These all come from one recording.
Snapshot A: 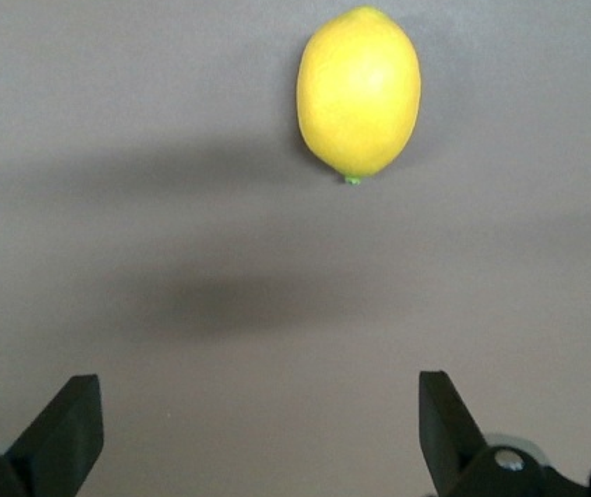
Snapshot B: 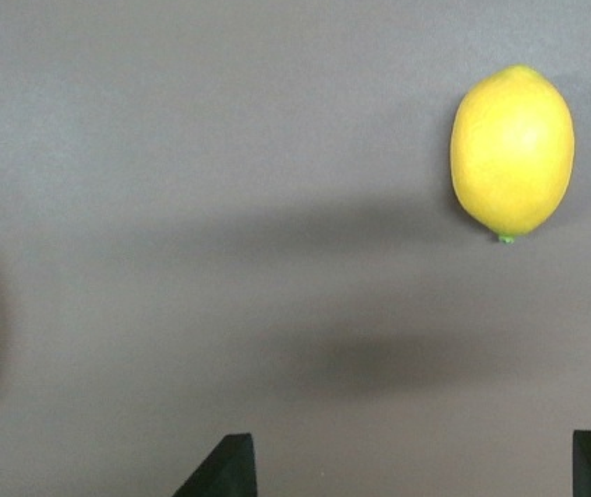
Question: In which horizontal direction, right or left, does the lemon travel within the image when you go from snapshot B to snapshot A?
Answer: left

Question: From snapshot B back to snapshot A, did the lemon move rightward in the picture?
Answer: no

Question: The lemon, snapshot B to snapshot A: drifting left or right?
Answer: left

